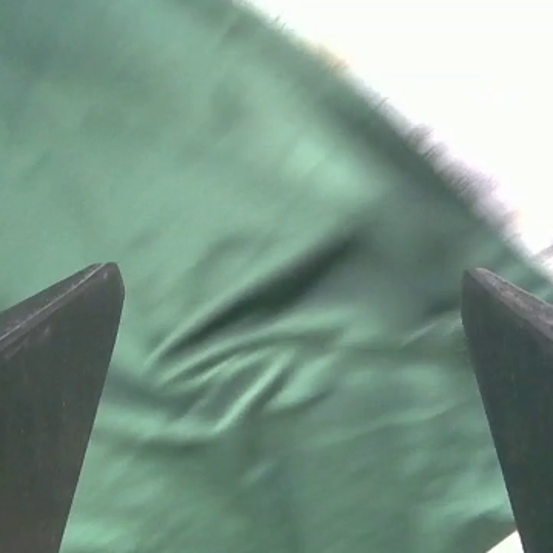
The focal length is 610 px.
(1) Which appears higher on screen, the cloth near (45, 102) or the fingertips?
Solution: the cloth near (45, 102)
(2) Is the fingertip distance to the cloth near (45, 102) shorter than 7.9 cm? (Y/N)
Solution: N
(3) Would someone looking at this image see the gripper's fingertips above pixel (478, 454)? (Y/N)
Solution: Y
